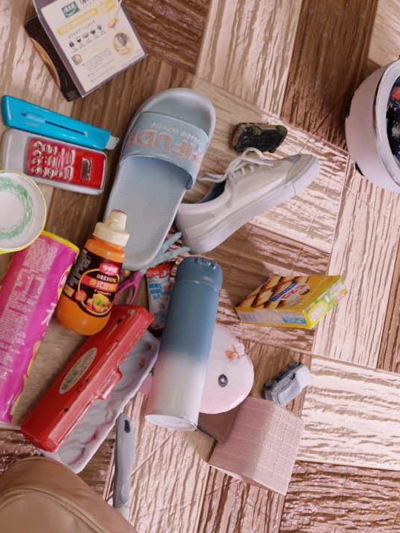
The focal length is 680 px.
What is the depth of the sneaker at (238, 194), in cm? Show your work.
Edge pixels: (183, 241), (315, 156)
Actual span across the line of sight ≈ 21.6 cm
Apparent span = sqrt((315 - 183)^2 + (241 - 156)^2) = 157 px
Distance from the camera = focal length * actual span / apparent span = 680 * 21.6 / 157 = 93.6 cm
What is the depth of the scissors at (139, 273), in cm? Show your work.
Edge pixels: (114, 300), (181, 236)
Actual span across the line of sight ≈ 11.9 cm
Apparent span = sqrt((181 - 114)^2 + (300 - 236)^2) = 93 px
Distance from the camera = focal length * actual span / apparent span = 680 * 11.9 / 93 = 87.0 cm
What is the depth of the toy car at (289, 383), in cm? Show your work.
Edge pixels: (267, 399), (308, 367)
Actual span across the line of sight ≈ 7.9 cm
Apparent span = sqrt((308 - 267)^2 + (399 - 367)^2) = 52 px
Distance from the camera = focal length * actual span / apparent span = 680 * 7.9 / 52 = 103.3 cm
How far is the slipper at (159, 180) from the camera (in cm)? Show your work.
Edge pixels: (193, 89), (127, 269)
Actual span across the line of sight ≈ 23.7 cm
Apparent span = sqrt((193 - 127)^2 + (269 - 89)^2) = 192 px
Distance from the camera = focal length * actual span / apparent span = 680 * 23.7 / 192 = 83.9 cm
